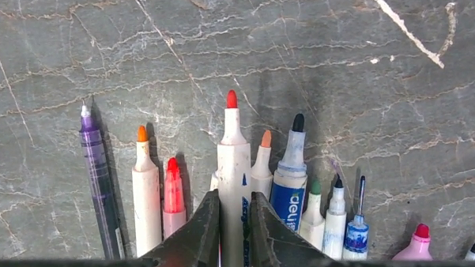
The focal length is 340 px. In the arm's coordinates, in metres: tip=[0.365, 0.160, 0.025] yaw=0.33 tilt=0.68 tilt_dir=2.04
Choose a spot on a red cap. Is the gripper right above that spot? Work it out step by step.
Red cap: pixel (174, 200)
Spot straight below the gripper: (237, 198)
Error right in the image ≈ -0.032 m
Error up in the image ≈ -0.006 m
Image right, in the arm's axes = (cos(yaw), sin(yaw)) = (cos(0.33), sin(0.33)) = (0.946, 0.324)
Image up, in the arm's axes = (-sin(yaw), cos(yaw)) = (-0.324, 0.946)
Move = error right × image right + error up × image up = -0.032 × (0.946, 0.324) + (-0.006) × (-0.324, 0.946) = (-0.028, -0.016) m
New position = tip + move = (0.365, 0.160) + (-0.028, -0.016) = (0.337, 0.144) m
Length of the move = √((-0.028)² + (-0.016)²) = 0.032 m
Lined up (within 0.02 m)? 0.032 ≥ 0.02, so no
